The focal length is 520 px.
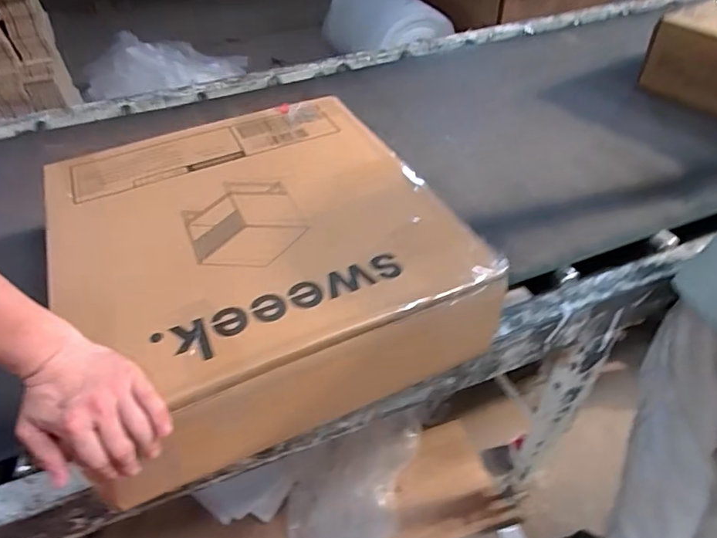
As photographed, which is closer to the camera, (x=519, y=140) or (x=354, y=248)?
(x=354, y=248)

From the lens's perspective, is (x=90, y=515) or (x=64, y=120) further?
(x=64, y=120)

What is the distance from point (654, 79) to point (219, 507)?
4.785 ft

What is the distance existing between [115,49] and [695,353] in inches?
104.20

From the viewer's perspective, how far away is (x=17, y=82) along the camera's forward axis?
1.897 m

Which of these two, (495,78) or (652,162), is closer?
(652,162)

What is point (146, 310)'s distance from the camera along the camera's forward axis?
1.839 ft

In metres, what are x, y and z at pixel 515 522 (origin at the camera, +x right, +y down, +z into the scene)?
(0.390, 0.636, 1.314)

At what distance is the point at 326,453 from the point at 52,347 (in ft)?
3.187

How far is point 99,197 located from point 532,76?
1053mm

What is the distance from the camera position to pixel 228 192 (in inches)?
27.55

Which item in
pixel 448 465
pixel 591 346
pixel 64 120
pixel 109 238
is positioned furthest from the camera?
pixel 448 465

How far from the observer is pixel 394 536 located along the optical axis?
50.39 inches

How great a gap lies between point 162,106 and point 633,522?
138.5cm

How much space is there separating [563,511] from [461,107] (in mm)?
1016

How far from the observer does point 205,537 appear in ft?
4.161

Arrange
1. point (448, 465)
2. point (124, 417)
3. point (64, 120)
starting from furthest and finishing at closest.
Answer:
point (448, 465) > point (64, 120) > point (124, 417)

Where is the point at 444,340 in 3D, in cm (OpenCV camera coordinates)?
(10.3, 8.6, 62.6)

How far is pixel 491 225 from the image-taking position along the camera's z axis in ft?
2.952

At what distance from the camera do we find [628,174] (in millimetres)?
993

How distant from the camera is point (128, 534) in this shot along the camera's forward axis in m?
1.251

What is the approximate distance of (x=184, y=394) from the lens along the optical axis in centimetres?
48.1

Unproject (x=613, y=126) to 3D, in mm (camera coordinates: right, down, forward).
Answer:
(533, -297, 1108)
